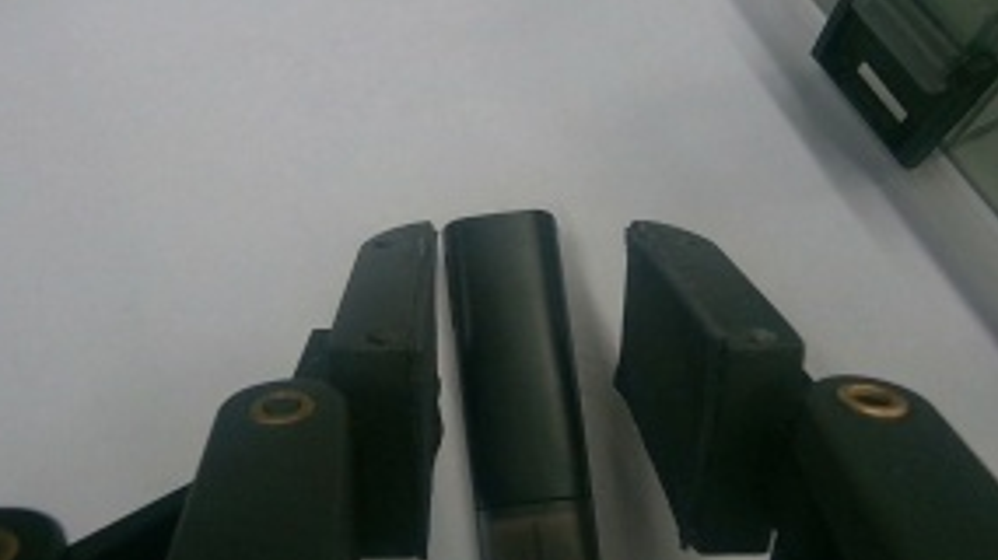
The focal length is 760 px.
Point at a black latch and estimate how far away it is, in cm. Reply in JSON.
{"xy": [905, 50], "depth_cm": 11.3}
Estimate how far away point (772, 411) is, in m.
0.07
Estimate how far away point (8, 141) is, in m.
0.14
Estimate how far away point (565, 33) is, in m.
0.14
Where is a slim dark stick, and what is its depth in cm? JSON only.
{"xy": [527, 411], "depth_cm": 10.1}
